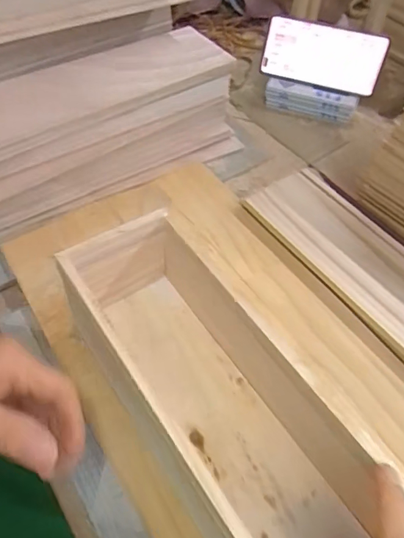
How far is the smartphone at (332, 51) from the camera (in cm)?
58.5
